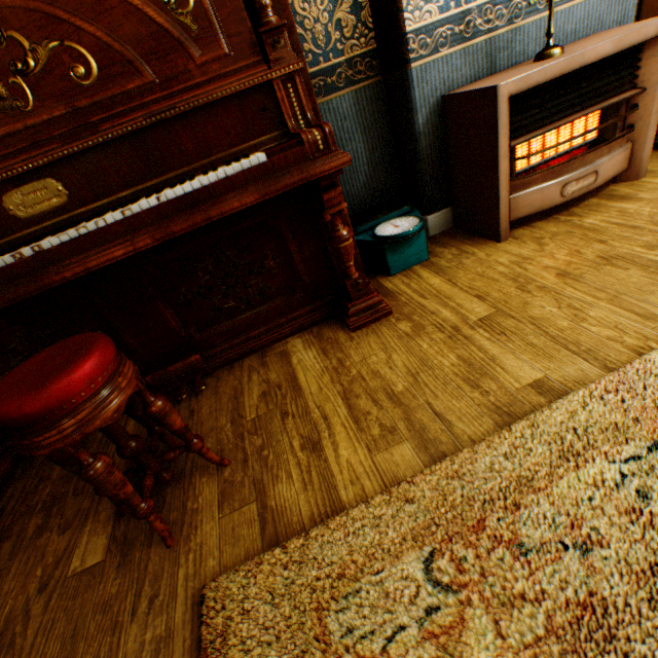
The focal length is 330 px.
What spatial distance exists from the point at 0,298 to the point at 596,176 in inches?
129

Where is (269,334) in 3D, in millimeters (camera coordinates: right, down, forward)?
(-372, 36, 2068)

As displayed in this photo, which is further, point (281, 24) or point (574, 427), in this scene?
point (281, 24)

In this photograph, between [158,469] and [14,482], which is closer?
[158,469]

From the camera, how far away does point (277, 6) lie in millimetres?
1376

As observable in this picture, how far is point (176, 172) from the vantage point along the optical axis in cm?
146

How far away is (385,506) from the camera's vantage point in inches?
42.0

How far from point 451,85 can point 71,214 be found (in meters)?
2.33

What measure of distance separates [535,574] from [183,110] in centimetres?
193

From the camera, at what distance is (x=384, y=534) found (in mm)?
1006

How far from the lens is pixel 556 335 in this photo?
145cm

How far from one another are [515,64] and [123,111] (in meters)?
2.44

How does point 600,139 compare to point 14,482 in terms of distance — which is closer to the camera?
point 14,482

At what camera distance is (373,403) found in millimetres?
1465

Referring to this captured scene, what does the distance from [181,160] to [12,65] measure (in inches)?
23.7

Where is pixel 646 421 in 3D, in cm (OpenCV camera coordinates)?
(99, 29, 103)

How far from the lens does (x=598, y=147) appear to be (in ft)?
6.75

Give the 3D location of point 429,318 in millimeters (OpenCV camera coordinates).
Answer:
(555, -60, 1821)

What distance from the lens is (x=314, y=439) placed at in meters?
1.41

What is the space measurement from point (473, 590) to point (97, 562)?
1.35 metres

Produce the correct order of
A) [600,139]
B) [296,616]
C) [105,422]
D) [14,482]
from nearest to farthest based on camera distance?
[296,616], [105,422], [14,482], [600,139]

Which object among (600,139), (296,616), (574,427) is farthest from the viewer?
(600,139)

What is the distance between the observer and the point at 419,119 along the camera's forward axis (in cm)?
220
